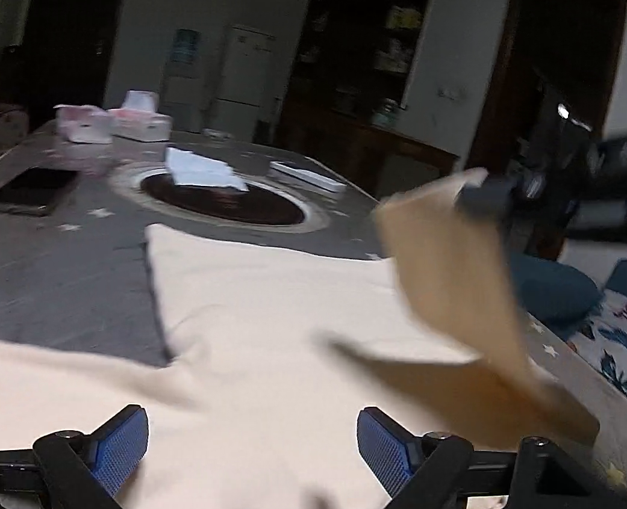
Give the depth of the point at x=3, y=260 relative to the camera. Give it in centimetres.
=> 28.5
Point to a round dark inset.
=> x=224, y=204
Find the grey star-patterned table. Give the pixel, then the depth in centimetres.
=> x=22, y=274, 27.7 centimetres
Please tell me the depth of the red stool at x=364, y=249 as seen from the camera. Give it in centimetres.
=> not in the image
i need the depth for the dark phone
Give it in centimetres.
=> 41.9
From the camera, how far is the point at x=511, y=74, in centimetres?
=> 236.6
